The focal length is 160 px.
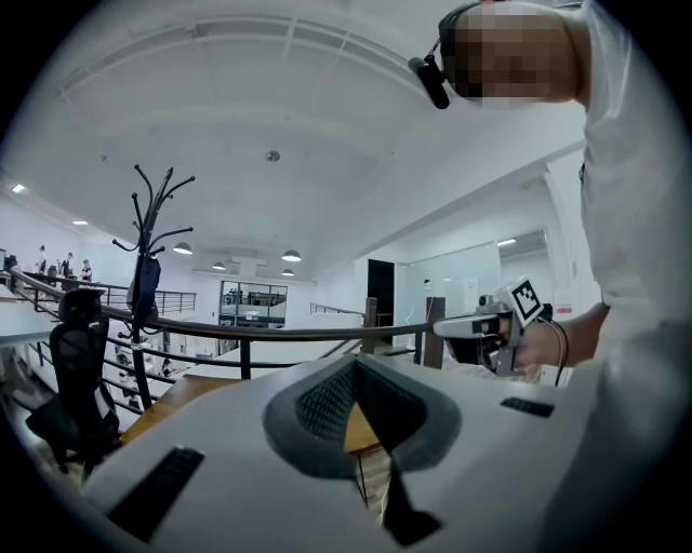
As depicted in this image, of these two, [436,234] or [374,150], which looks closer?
[374,150]

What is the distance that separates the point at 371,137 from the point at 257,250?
6001mm

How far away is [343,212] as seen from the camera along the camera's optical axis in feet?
13.432

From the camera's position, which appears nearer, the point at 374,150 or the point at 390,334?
the point at 390,334

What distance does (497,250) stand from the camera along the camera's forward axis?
7.814ft

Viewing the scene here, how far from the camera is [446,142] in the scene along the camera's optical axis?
1.349 m

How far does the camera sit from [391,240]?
2.458 meters

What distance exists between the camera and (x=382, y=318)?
4443 millimetres

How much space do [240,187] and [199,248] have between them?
4.219 metres

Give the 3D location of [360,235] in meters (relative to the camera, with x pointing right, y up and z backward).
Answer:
(0.236, 0.772, -3.146)

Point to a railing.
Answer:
[215,323]

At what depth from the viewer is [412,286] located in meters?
4.404

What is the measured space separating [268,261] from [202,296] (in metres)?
3.328

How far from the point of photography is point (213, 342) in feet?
17.979

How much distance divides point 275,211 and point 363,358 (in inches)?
186.68

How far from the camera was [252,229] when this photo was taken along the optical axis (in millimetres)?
4809

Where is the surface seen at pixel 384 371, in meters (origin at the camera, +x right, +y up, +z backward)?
(0.021, -0.056, -0.086)

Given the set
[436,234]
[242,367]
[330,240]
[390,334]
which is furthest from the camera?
[330,240]
